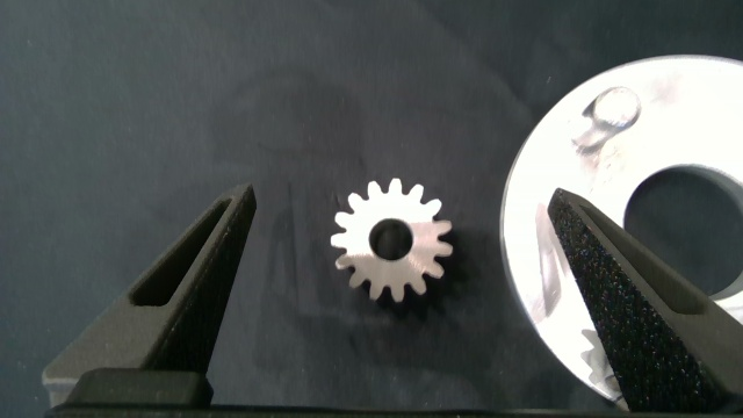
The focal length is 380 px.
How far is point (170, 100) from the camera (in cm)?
17.2
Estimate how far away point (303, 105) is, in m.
0.167
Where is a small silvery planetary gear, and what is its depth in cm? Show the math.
Pixel: (390, 243)
Endpoints: (388, 186), (394, 299)
Apparent size = √((394 − 388)² + (299 − 186)²) = 113 px
Physical size ≈ 3.9 cm
Depth = focal length × physical size / apparent size = 380 × 3.9 / 113 = 13.1 cm
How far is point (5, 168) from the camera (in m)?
0.174
